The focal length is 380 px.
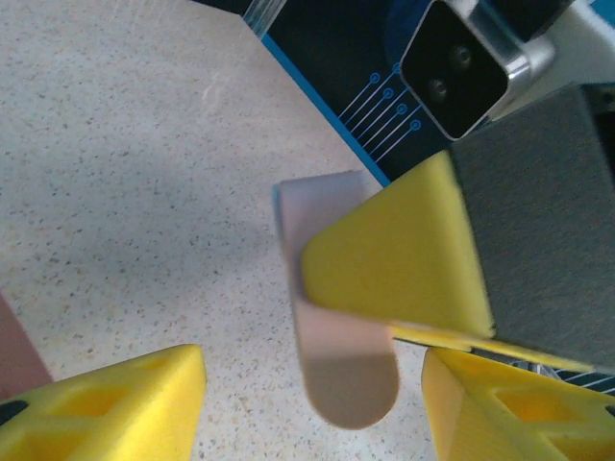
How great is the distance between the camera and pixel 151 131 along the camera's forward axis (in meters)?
0.352

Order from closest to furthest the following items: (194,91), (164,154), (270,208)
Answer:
(164,154) → (270,208) → (194,91)

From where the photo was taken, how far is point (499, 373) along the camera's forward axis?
7.4 cm

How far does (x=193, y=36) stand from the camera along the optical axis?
0.518m

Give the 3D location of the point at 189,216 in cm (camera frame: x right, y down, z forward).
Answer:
(-10.1, -1.1, 32.0)

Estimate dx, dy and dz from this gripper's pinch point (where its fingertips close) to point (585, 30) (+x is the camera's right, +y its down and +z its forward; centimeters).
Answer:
(8.2, -9.4, 1.8)

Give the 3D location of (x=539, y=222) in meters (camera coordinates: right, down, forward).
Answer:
(0.041, -0.001, 0.065)

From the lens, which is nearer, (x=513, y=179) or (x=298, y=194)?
(x=513, y=179)

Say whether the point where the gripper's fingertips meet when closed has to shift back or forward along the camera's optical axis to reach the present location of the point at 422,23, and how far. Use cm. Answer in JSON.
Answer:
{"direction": "forward", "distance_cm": 4.1}

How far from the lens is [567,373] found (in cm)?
59.5

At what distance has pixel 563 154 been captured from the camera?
6.8cm

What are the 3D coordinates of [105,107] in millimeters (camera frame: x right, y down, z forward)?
(-182, -110, 333)

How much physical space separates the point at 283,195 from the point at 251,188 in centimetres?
30.8

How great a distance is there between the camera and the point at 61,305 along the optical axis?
0.712 ft

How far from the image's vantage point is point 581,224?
6.5 cm

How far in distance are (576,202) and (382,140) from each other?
2.065 ft

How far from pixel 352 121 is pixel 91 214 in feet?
1.724

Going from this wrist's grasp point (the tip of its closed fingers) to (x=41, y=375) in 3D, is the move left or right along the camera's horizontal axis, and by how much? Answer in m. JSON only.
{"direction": "left", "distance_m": 0.115}

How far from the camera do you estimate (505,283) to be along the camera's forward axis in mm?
63

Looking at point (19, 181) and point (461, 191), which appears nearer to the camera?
point (461, 191)

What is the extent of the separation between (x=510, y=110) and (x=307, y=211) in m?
0.093

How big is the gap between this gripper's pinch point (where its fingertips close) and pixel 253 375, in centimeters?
19.3

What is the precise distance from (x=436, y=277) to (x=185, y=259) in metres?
0.256

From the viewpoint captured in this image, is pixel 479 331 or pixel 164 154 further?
pixel 164 154

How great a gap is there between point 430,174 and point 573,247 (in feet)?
0.091

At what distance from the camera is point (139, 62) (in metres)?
0.404

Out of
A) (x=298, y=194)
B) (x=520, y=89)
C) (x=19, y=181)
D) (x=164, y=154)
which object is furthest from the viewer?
(x=164, y=154)
